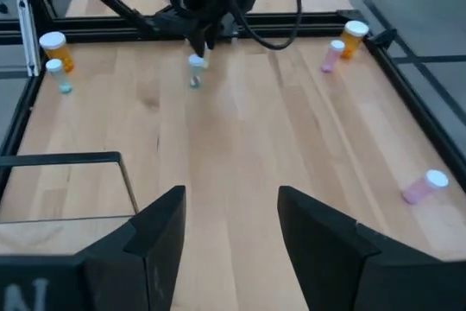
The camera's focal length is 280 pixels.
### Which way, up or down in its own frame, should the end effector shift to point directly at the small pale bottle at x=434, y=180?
down

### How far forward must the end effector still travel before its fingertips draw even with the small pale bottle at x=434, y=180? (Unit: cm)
approx. 24.7 cm

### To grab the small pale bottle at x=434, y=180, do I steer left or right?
right

